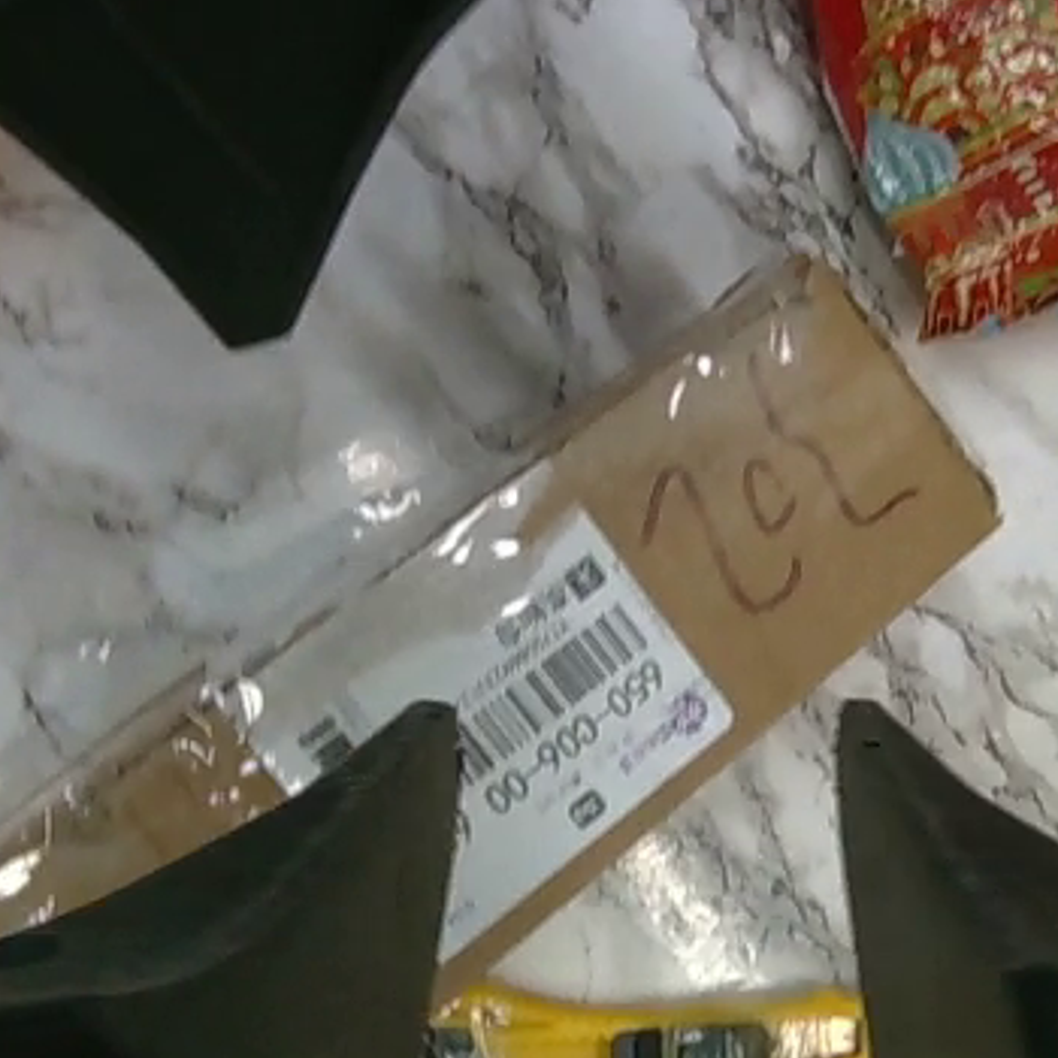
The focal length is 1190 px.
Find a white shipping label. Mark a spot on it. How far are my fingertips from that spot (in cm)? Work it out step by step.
Where the fingertips would meet: at (645, 731), depth ≈ 14.9 cm
White shipping label: at (587, 705), depth ≈ 23.0 cm
Ahead = object depth - fingertip depth = 23.0 - 14.9 = 8.1 cm
Right of the fingertips ≈ -1.5 cm
Down from the fingertips ≈ 0.6 cm
Total distance = sqrt(ahead^2 + right^2 + down^2) = sqrt(8.1^2 + (-1.5)^2 + 0.6^2) = 8.3 cm
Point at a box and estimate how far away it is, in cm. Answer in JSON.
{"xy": [736, 521], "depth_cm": 24.0}
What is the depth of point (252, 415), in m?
0.29
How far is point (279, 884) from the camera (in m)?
0.09
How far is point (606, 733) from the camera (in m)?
0.23
